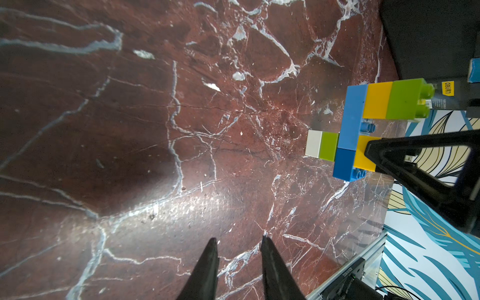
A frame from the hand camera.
Would it be wrong to say the yellow brick at x=379, y=90 is in the left half of the picture?
Options: yes | no
yes
Trimming one side off the image so that the blue brick at x=355, y=98 stays in, which side goes, the right or left?
Options: right | left
left
